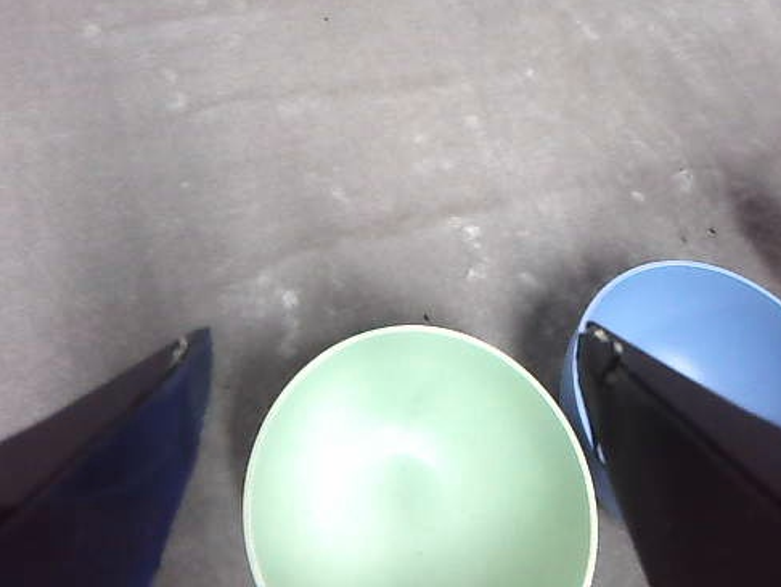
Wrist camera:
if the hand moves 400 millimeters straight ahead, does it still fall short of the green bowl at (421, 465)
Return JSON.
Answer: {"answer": false}
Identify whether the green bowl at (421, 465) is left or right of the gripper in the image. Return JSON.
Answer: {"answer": "right"}
